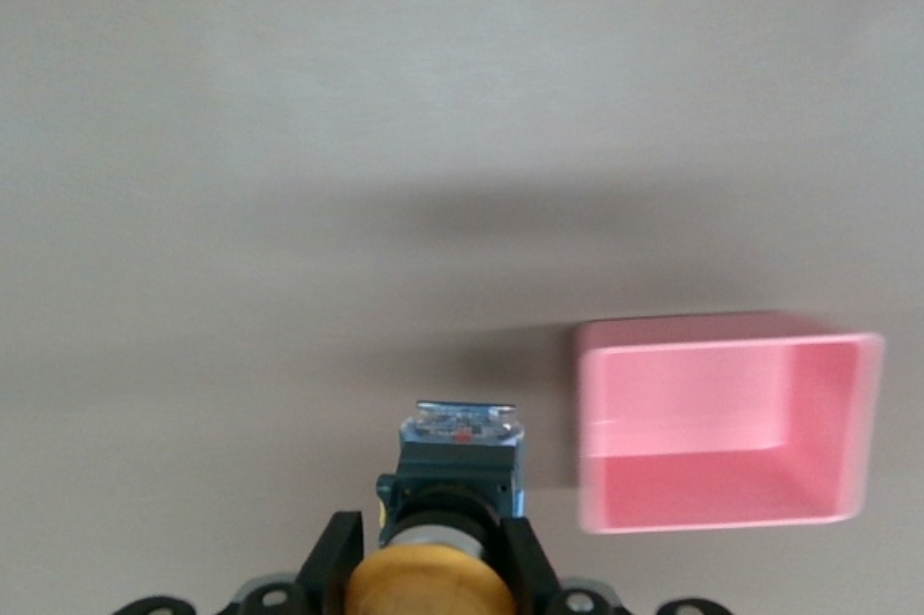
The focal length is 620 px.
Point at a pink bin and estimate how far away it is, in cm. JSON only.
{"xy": [725, 419], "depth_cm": 39.6}
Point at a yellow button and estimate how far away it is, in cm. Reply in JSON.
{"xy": [429, 612], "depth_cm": 12.9}
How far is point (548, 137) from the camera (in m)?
0.346
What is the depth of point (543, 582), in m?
0.123
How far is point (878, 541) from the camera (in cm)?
42.4
